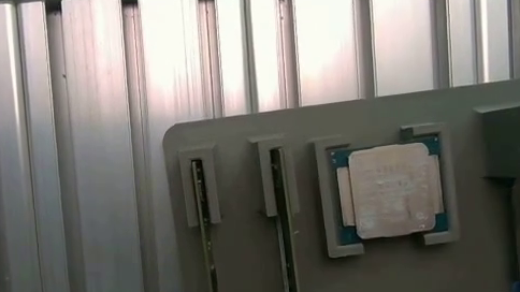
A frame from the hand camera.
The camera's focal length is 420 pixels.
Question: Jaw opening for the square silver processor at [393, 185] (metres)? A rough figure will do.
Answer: My estimate is 0.05 m.

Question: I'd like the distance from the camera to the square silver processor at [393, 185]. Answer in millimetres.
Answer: Roughly 200 mm from the viewpoint.

